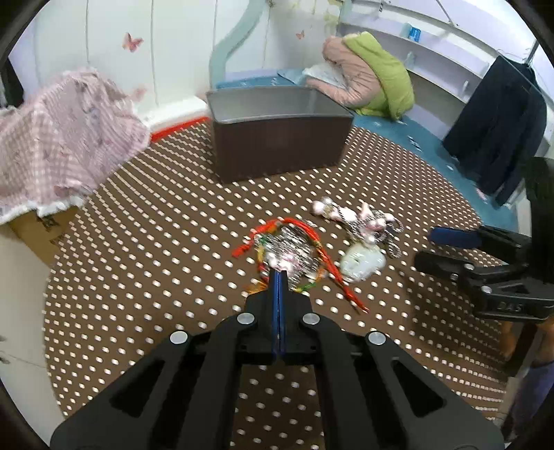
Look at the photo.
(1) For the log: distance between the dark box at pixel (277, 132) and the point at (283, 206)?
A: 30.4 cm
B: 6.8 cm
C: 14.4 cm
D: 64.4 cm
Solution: B
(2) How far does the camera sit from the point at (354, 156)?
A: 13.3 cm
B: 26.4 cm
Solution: B
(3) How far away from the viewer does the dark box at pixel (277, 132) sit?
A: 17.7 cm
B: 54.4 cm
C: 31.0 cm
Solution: A
